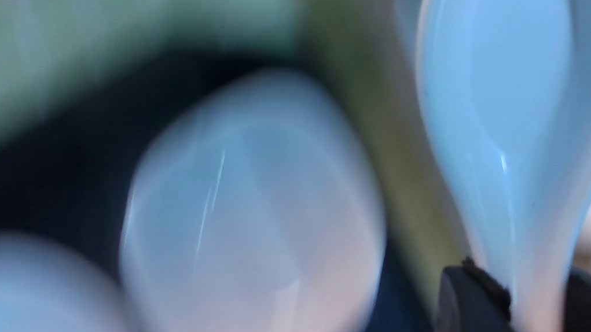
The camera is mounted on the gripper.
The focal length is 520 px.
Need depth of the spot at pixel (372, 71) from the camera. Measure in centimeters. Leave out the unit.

31.3

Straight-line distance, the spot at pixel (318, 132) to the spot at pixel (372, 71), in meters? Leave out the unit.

0.050

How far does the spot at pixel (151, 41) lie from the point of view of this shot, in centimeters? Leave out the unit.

33.4

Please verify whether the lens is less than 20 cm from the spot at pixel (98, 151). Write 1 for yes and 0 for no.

0

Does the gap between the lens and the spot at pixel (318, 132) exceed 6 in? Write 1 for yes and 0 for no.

1

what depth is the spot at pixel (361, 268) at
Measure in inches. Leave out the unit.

11.2

